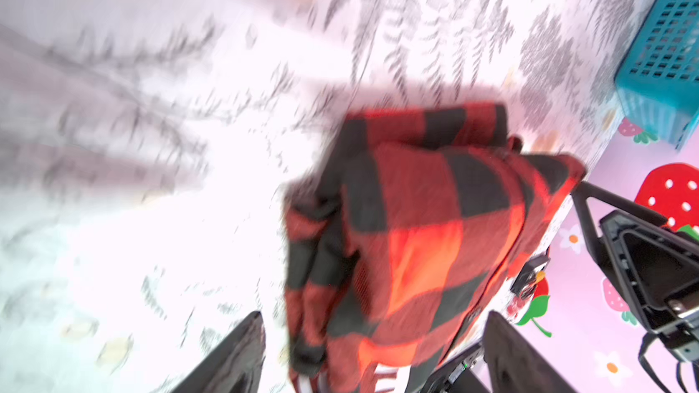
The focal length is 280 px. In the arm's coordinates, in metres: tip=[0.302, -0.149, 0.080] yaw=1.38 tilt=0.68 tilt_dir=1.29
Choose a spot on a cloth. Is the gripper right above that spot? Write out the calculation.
Cloth: at (427, 219)
Going straight down, the gripper lands at: (291, 214)
Gap right in the picture ≈ 0.046 m
Gap up in the picture ≈ 0.004 m
Picture right, in the arm's axes = (cos(yaw), sin(yaw)) = (cos(1.38), sin(1.38)) = (0.190, 0.982)
Picture up, in the arm's axes = (-sin(yaw), cos(yaw)) = (-0.982, 0.190)
Move = gap right × picture right + gap up × picture up = 0.046 × (0.190, 0.982) + 0.004 × (-0.982, 0.190) = (0.005, 0.046) m
Goal = tip + move = (0.302, -0.149) + (0.005, 0.046) = (0.307, -0.103) m
Distance to move = √(0.005² + 0.046²) = 0.046 m
Lined up (within 0.02 m)? 0.046 ≥ 0.02, so no
